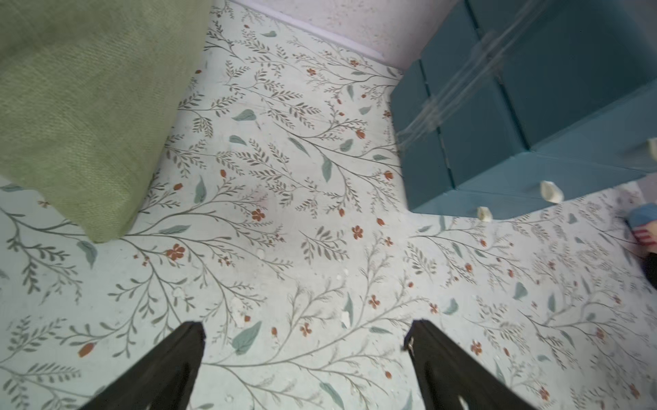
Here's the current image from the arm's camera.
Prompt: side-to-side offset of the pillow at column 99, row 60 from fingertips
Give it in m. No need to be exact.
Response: 0.14 m left

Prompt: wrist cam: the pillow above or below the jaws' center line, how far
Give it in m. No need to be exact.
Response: 0.10 m up

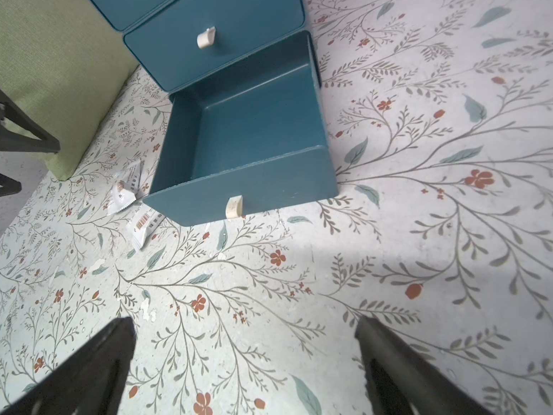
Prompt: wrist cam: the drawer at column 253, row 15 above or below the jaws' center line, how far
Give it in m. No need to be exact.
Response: 0.13 m up

